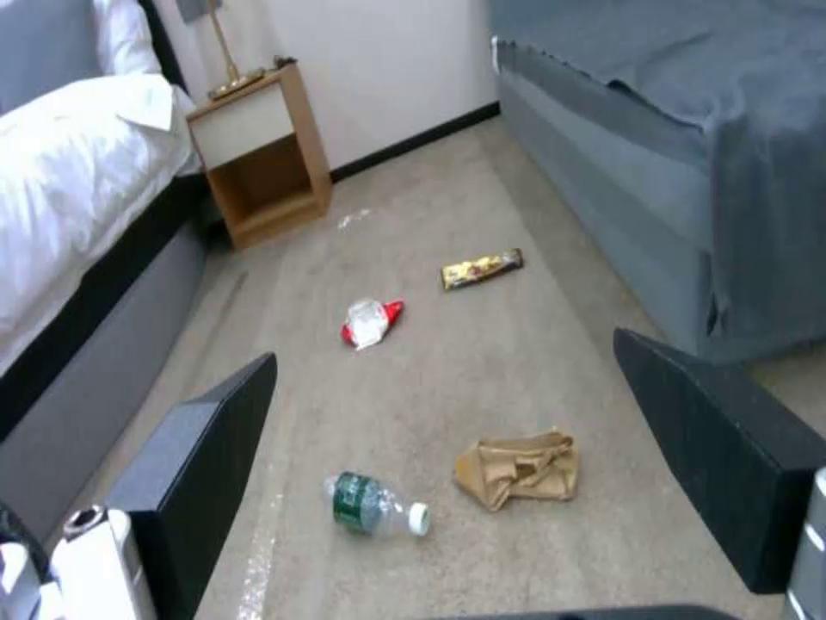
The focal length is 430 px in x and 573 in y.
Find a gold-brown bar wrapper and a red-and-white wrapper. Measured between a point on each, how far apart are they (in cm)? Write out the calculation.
Gold-brown bar wrapper: at (482, 267), depth ≈ 105.2 cm
Red-and-white wrapper: at (370, 321), depth ≈ 101.7 cm
Difference in the image plane ≈ 29.0 cm
Depth difference = 105.2 - 101.7 = 3.5 cm
Distance = √(difference in the image plane² + depth difference²) = √(29.0² + 3.5²) = 29.2 cm
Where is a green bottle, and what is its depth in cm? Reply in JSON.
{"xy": [370, 507], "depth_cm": 62.8}
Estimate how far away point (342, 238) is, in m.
1.523
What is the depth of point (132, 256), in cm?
127.4
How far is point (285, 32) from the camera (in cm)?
178.7
